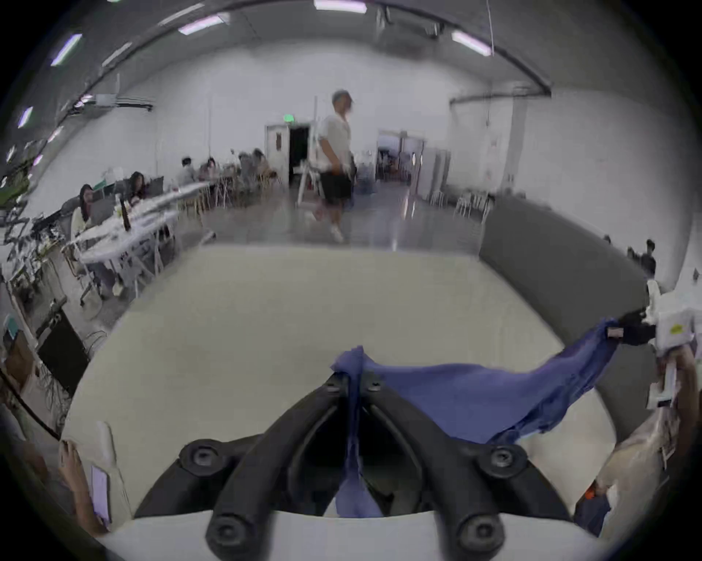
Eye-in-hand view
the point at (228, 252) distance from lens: 41.6 inches.
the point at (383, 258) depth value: 44.6 inches.
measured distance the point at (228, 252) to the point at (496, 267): 64.0 inches.
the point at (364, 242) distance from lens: 107.5 inches.
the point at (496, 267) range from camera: 43.8 inches.
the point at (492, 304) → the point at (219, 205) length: 202.4 inches.
